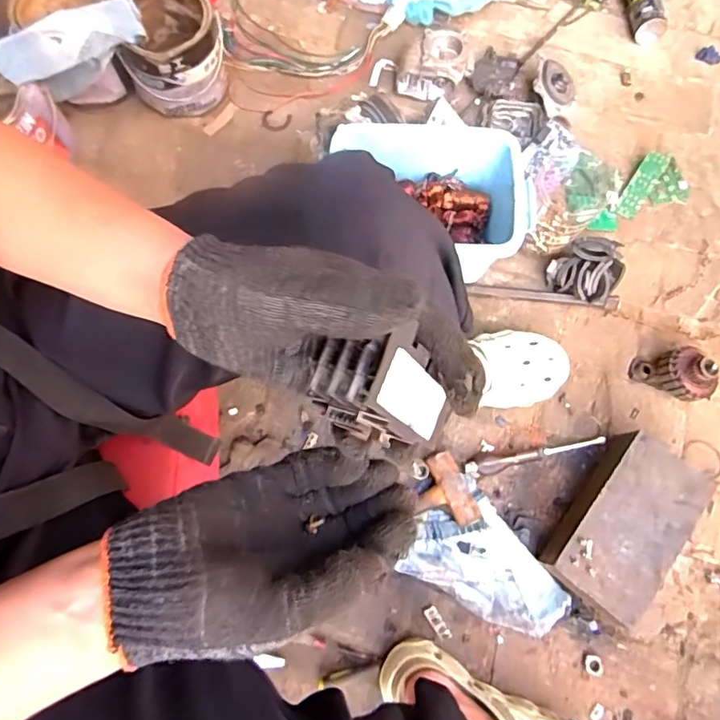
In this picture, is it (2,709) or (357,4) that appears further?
(357,4)

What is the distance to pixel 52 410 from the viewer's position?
409mm

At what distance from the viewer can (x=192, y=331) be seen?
25.3 centimetres

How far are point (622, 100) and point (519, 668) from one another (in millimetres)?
928

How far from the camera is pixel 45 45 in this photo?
761mm

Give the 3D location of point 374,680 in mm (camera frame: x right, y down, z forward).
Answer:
(17, 403, 684)

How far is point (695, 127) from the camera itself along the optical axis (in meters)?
0.92

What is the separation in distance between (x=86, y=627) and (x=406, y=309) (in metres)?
0.20

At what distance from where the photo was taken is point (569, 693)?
691mm

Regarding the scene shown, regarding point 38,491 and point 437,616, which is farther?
point 437,616

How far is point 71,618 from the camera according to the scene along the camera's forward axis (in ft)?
0.78

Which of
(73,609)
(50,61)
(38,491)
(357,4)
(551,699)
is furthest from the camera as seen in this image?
(357,4)

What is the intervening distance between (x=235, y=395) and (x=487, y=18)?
0.86 metres

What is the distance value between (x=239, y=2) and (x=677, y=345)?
100.9 cm

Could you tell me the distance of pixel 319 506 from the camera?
29.9cm

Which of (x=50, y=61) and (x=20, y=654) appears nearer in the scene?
(x=20, y=654)

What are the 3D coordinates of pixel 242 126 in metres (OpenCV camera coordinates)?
(-0.219, -0.435, 0.951)

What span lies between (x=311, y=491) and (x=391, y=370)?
116 mm

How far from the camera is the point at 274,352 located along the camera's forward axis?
27.0 centimetres

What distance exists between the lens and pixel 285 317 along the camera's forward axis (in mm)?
220

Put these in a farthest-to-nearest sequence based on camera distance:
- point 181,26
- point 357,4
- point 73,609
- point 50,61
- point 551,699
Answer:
1. point 357,4
2. point 181,26
3. point 50,61
4. point 551,699
5. point 73,609

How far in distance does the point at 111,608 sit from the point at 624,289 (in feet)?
2.74

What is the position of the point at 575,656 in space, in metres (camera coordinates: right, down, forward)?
(0.273, 0.376, 0.702)
